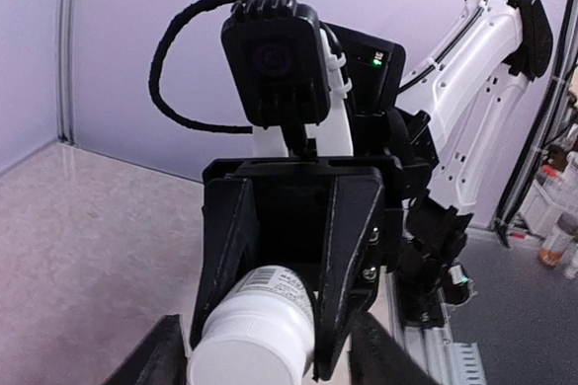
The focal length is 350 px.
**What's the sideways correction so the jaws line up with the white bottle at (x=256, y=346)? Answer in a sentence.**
To line the gripper up with the white bottle at (x=256, y=346), it needs to move 3 mm left.

